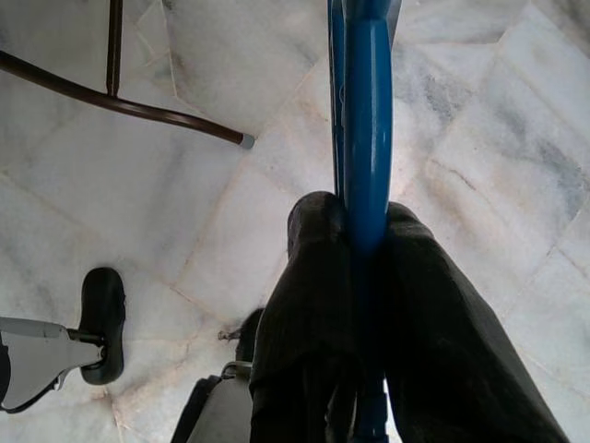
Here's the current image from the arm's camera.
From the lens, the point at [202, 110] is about 66.6 centimeters away.
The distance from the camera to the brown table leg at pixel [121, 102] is 53.2 centimeters.
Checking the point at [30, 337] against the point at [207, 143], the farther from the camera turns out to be the point at [207, 143].
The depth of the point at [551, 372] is 66.6 centimeters.
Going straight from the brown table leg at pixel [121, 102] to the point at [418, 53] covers 53.2 centimeters.
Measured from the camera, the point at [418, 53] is 70.4 centimeters away.
